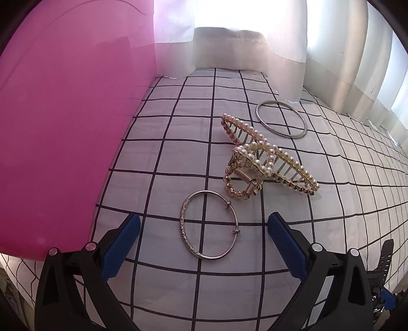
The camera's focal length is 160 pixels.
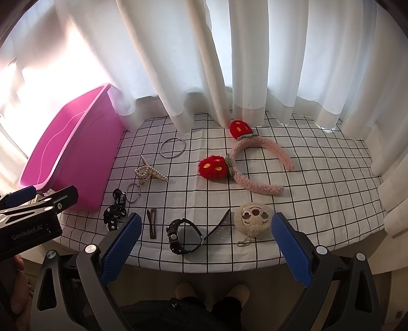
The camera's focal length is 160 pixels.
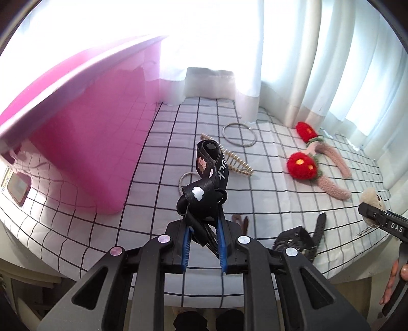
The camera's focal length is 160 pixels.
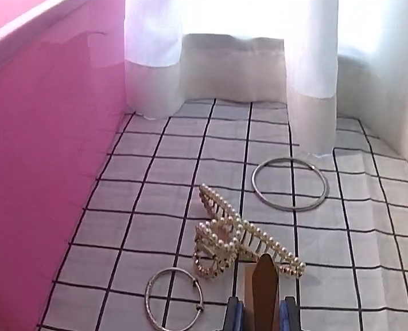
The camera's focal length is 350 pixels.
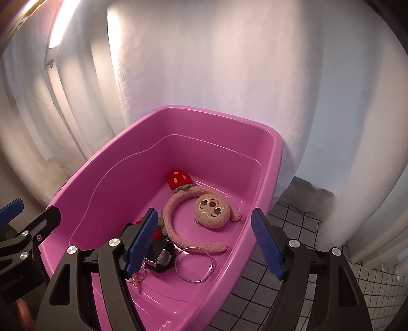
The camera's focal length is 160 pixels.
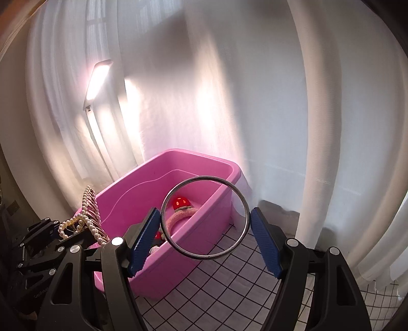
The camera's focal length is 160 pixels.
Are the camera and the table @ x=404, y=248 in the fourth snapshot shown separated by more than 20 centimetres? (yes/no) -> Yes.
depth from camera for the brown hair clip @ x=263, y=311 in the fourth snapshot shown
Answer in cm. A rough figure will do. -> 11 centimetres.
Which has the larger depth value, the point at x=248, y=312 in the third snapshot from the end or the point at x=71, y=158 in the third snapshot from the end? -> The point at x=71, y=158 in the third snapshot from the end.
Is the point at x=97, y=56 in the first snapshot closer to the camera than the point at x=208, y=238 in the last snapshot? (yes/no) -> Yes.
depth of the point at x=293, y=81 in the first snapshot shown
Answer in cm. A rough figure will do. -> 17 centimetres.
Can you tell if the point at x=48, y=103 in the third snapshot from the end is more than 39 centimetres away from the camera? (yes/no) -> No.
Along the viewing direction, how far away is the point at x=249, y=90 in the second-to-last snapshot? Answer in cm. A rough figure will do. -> 22 centimetres.
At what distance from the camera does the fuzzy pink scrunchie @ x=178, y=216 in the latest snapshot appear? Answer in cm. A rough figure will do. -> 45 centimetres.
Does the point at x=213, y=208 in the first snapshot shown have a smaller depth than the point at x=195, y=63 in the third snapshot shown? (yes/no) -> Yes.
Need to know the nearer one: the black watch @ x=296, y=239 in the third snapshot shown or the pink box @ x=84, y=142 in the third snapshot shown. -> The pink box.
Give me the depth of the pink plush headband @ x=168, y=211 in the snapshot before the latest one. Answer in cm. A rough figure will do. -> 31 centimetres.
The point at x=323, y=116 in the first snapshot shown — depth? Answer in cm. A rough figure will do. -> 19 centimetres.
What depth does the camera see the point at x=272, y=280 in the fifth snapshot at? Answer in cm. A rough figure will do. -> 22 centimetres.
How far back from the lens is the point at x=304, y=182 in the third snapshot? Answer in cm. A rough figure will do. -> 26 centimetres.
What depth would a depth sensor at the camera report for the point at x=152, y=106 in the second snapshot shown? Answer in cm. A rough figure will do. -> 50 centimetres.
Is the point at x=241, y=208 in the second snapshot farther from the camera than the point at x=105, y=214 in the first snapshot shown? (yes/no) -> Yes.
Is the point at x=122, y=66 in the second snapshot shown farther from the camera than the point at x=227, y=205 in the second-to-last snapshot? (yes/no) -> Yes.
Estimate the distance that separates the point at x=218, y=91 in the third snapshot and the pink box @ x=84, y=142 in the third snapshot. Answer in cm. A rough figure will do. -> 38 centimetres.
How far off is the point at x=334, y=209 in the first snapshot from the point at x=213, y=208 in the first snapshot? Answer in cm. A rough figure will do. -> 12 centimetres.
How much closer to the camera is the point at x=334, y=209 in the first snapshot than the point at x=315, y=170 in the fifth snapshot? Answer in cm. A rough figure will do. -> 14 centimetres.
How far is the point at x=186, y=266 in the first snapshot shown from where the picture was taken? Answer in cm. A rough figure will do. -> 10 centimetres.
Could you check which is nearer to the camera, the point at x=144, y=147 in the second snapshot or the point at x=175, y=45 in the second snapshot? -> The point at x=175, y=45 in the second snapshot.
